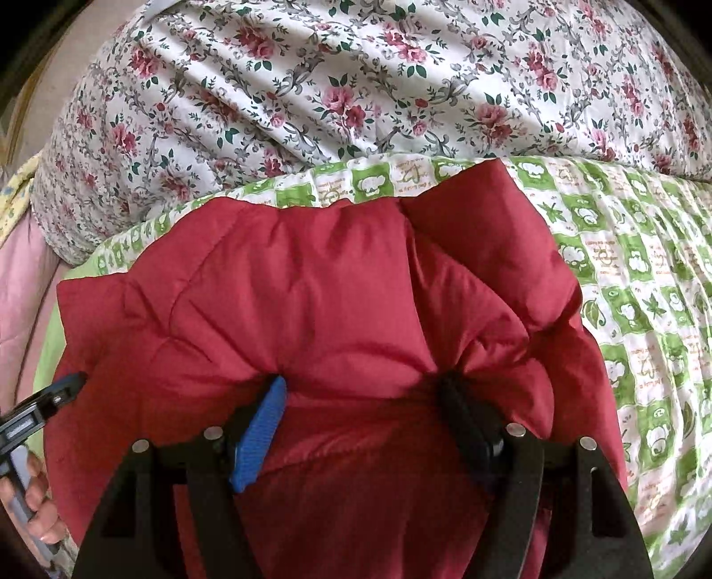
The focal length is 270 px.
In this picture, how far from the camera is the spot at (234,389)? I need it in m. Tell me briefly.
Roughly 0.108 m from the viewpoint.
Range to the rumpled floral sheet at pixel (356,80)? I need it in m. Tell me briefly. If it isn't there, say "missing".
Its depth is about 0.191 m.
